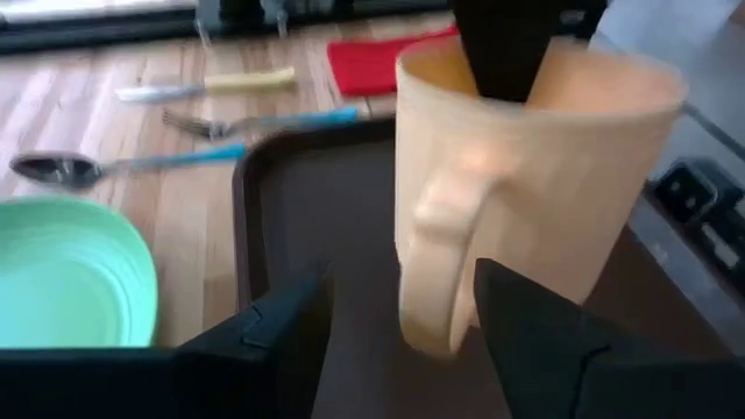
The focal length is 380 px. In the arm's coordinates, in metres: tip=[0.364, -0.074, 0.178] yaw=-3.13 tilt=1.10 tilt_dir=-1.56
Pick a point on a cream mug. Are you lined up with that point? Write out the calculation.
Cream mug: at (520, 176)
Going straight down, the gripper lands at: (409, 278)
Offset right in the image ~ 0.032 m
Offset up in the image ~ 0.020 m
Image right, in the arm's axes = (cos(yaw), sin(yaw)) = (cos(-3.13), sin(-3.13)) = (-1.000, -0.012)
Image up, in the arm's axes = (-sin(yaw), cos(yaw)) = (0.012, -1.000)
Move = offset right * image right + offset up * image up = 0.032 * (-1.000, -0.012) + 0.020 * (0.012, -1.000) = (-0.032, -0.020) m
Goal = tip + move = (0.364, -0.074) + (-0.032, -0.020) = (0.332, -0.094) m
Distance to move = sqrt((-0.032)**2 + (-0.020)**2) = 0.038 m
Lined up (within 0.02 m)? 0.038 >= 0.02, so no
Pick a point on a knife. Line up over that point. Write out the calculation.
Knife: at (231, 83)
Going straight down, the gripper lands at: (409, 278)
Offset right in the image ~ -0.188 m
Offset up in the image ~ 0.370 m
Image right, in the arm's axes = (cos(yaw), sin(yaw)) = (cos(-3.13), sin(-3.13)) = (-1.000, -0.012)
Image up, in the arm's axes = (-sin(yaw), cos(yaw)) = (0.012, -1.000)
Move = offset right * image right + offset up * image up = -0.188 * (-1.000, -0.012) + 0.370 * (0.012, -1.000) = (0.192, -0.368) m
Goal = tip + move = (0.364, -0.074) + (0.192, -0.368) = (0.556, -0.442) m
Distance to move = sqrt(0.192**2 + (-0.368)**2) = 0.415 m
Lined up to begin with (within 0.02 m)? 0.415 >= 0.02, so no
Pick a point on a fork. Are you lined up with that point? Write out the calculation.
Fork: at (211, 129)
Going straight down, the gripper lands at: (409, 278)
Offset right in the image ~ -0.193 m
Offset up in the image ~ 0.291 m
Image right, in the arm's axes = (cos(yaw), sin(yaw)) = (cos(-3.13), sin(-3.13)) = (-1.000, -0.012)
Image up, in the arm's axes = (-sin(yaw), cos(yaw)) = (0.012, -1.000)
Move = offset right * image right + offset up * image up = -0.193 * (-1.000, -0.012) + 0.291 * (0.012, -1.000) = (0.196, -0.289) m
Goal = tip + move = (0.364, -0.074) + (0.196, -0.289) = (0.560, -0.363) m
Distance to move = sqrt(0.196**2 + (-0.289)**2) = 0.349 m
Lined up (within 0.02 m)? 0.349 >= 0.02, so no
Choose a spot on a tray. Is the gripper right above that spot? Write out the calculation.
Tray: at (314, 176)
Going straight down, the gripper lands at: (409, 278)
Offset right in the image ~ -0.071 m
Offset up in the image ~ 0.220 m
Image right, in the arm's axes = (cos(yaw), sin(yaw)) = (cos(-3.13), sin(-3.13)) = (-1.000, -0.012)
Image up, in the arm's axes = (-sin(yaw), cos(yaw)) = (0.012, -1.000)
Move = offset right * image right + offset up * image up = -0.071 * (-1.000, -0.012) + 0.220 * (0.012, -1.000) = (0.074, -0.219) m
Goal = tip + move = (0.364, -0.074) + (0.074, -0.219) = (0.438, -0.293) m
Distance to move = sqrt(0.074**2 + (-0.219)**2) = 0.231 m
Lined up (within 0.02 m)? 0.231 >= 0.02, so no
